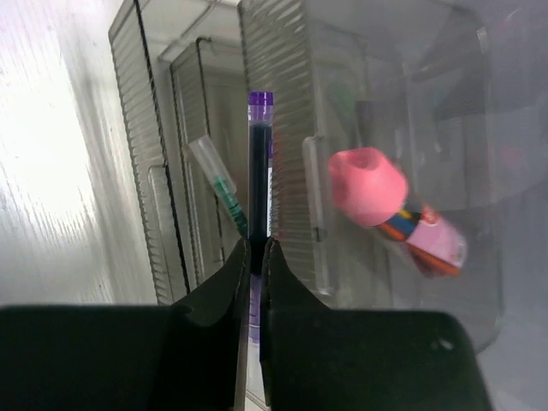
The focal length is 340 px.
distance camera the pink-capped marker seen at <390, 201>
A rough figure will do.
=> About 20cm
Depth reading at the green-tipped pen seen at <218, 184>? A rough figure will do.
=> About 22cm
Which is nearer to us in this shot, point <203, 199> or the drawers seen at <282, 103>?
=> The drawers seen at <282, 103>
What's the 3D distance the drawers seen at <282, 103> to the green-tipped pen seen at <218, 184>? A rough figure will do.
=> About 7cm
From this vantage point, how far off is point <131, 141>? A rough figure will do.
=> About 24cm
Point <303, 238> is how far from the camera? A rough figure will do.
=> About 20cm
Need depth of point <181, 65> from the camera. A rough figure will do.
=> About 27cm
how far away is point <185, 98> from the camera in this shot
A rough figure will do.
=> About 28cm
